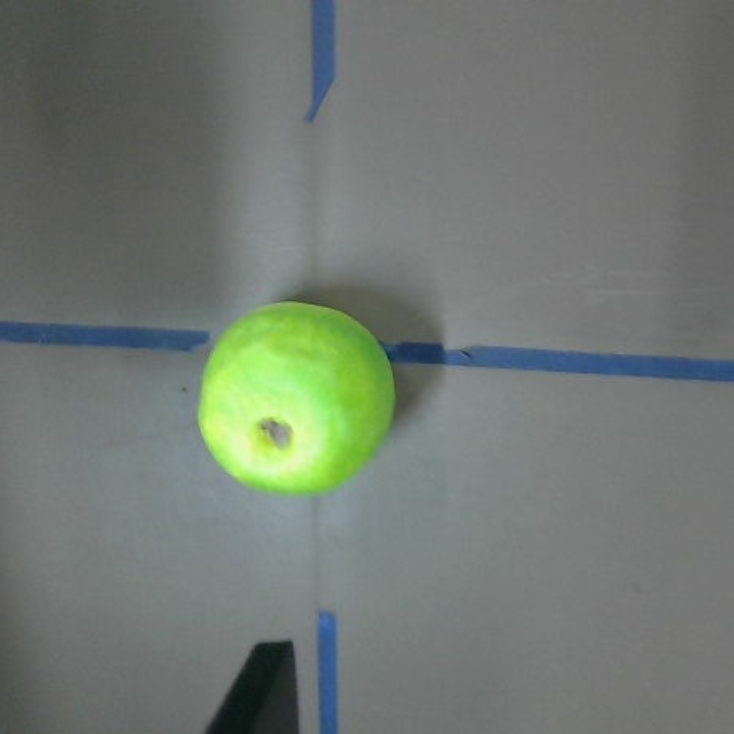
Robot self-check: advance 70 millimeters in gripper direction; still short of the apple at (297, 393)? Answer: yep
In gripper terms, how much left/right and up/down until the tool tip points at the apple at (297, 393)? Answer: left 76 millimeters; up 40 millimeters
